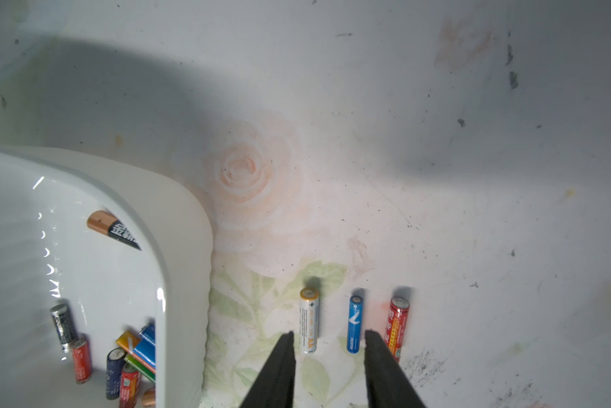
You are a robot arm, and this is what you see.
Sideways move to line up with the white battery located at [308, 293], please. Report lengths in metres. Just the number. Use signs: + is left.

0.012

How far apart are the jaw tips and the red battery located at [79, 346] (metres)? Just the number.

0.257

In the direction the gripper is pointing, how far off is the blue battery located at [355, 301] (metres)? Just the number.

0.063

How far does the hand need to go straight ahead to be even with the white battery located at [308, 293] (metres)? Just the number.

0.065

How far to the side of the end effector does the blue battery located at [355, 301] lie (metres)? Just the number. Positive means left.

-0.024

